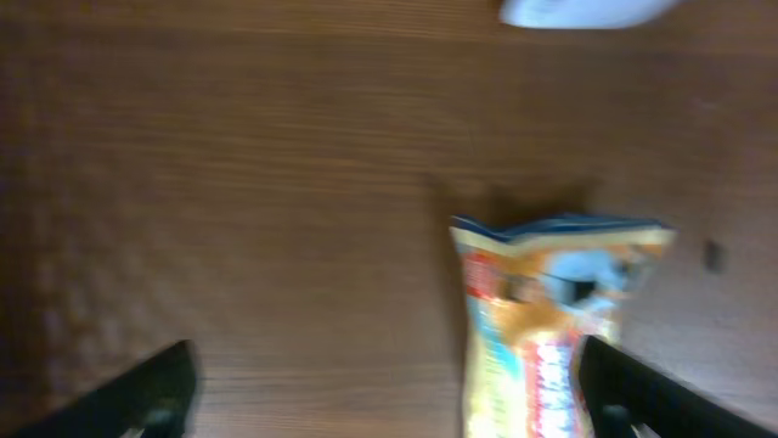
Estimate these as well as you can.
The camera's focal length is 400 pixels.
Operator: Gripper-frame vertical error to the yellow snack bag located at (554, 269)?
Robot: You'd move 6.3 centimetres down.
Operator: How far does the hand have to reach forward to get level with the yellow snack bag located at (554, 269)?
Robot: 13.5 centimetres from the fingertips.
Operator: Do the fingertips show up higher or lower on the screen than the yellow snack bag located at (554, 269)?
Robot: The fingertips are lower in the photo.
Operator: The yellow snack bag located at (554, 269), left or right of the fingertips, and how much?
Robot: Looks like 10.2 centimetres right.
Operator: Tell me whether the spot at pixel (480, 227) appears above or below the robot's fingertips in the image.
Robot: The spot at pixel (480, 227) appears above the robot's fingertips in the image.
